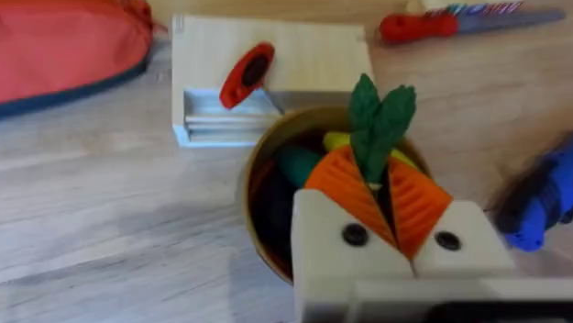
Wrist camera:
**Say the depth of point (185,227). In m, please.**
0.304 m, roughly.

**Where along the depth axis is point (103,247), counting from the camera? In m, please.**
Around 0.285 m.

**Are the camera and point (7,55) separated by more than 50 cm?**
no

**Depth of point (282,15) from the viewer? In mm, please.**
The camera is 437 mm from point (282,15).

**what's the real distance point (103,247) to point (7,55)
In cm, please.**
Somewhere around 16.7 cm.

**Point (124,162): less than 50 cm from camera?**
yes

